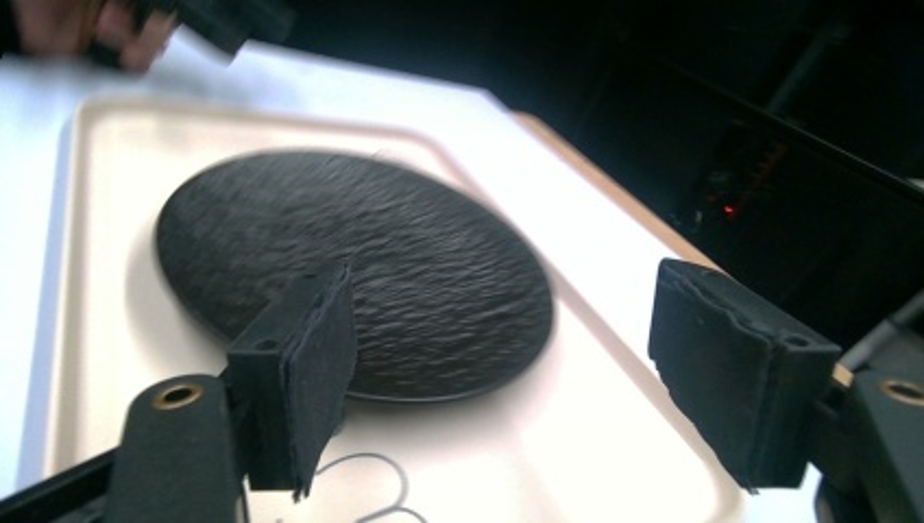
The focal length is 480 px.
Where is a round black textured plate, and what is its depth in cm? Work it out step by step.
Position in the image: (280, 212)
Endpoints: (178, 191), (537, 352)
Span in pixels = √((537 − 178)² + (352 − 191)²) = 393 px
Actual span ≈ 20.3 cm
Depth = focal length × actual span / span in pixels = 480 × 20.3 / 393 = 24.8 cm
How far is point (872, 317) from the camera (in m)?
1.414
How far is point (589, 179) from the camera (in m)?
0.578
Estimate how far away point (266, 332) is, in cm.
7.0
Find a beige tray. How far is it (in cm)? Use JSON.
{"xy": [572, 447], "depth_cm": 22.2}
